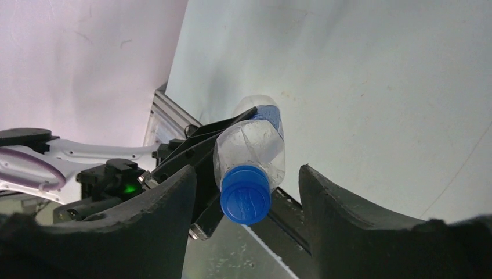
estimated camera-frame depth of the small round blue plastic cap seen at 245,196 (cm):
15
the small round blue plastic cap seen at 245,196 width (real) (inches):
1
